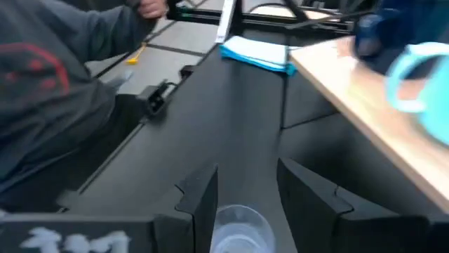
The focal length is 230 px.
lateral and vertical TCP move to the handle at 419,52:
right: 5.1 inches; up: 1.9 inches
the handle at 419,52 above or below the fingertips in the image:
above
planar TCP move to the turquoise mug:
right: 6.3 inches; up: 0.3 inches
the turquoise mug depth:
7.4 inches
